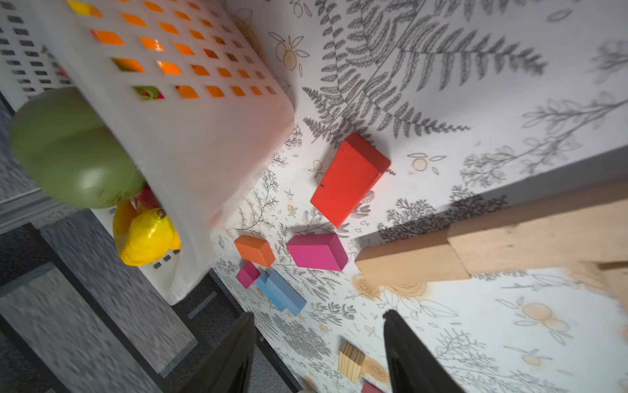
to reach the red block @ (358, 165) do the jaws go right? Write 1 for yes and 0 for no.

1

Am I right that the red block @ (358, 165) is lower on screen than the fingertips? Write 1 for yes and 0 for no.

0

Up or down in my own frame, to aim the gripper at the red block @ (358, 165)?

up

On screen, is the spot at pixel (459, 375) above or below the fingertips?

below

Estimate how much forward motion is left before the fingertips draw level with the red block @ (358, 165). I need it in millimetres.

65

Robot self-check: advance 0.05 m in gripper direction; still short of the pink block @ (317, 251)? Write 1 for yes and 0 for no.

1

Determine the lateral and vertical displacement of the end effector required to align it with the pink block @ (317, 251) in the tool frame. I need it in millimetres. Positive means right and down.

[-1, 43]

